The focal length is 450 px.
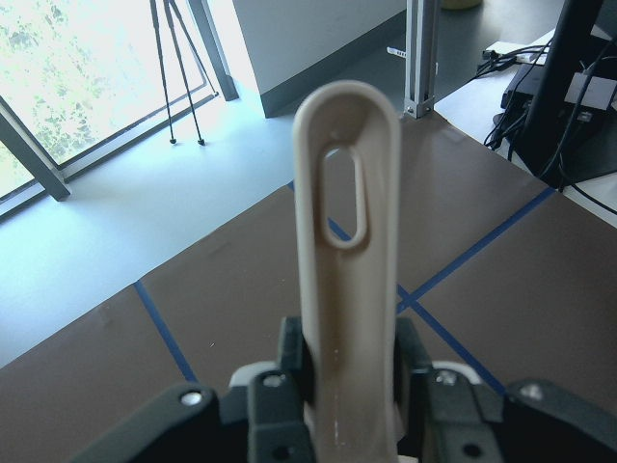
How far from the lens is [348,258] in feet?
0.494

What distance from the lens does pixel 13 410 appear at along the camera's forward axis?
484 millimetres

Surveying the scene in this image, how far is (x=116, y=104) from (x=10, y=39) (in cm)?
47.0

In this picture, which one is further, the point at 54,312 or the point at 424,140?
the point at 54,312

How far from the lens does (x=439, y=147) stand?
2.004 feet

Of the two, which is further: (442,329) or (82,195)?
(82,195)

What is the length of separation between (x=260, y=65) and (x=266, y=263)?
147.5 centimetres

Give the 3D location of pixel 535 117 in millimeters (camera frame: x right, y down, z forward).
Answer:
(293, -151, 601)

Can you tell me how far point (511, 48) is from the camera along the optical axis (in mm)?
785

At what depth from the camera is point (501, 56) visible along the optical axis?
76.7 cm

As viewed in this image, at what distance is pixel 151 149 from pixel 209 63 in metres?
0.476

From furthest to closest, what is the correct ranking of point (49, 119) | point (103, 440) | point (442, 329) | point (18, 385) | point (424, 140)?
point (49, 119) > point (424, 140) > point (18, 385) > point (442, 329) > point (103, 440)

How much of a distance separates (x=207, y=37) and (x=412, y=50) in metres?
1.577

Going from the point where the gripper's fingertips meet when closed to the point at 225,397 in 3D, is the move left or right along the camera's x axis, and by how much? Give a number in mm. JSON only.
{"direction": "left", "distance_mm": 34}

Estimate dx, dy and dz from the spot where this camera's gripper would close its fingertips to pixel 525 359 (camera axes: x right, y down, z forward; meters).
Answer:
(0.191, 0.086, 0.275)

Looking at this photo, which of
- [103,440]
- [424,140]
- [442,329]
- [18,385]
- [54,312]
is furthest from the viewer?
[54,312]

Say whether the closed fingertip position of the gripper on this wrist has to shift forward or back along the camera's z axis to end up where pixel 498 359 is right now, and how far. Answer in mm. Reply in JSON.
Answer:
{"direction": "forward", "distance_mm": 279}

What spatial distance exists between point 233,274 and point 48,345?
23.0cm

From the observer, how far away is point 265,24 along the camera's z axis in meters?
1.714

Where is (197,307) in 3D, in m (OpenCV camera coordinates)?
(-0.138, 0.090, 0.524)

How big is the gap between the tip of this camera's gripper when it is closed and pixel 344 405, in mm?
24

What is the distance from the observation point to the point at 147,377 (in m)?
0.483

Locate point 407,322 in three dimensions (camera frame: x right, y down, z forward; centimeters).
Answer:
(3.1, 3.1, 15.1)

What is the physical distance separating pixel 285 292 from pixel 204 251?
0.413ft

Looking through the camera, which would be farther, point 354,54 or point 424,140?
point 354,54

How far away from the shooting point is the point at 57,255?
1801mm

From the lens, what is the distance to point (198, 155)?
200.8cm
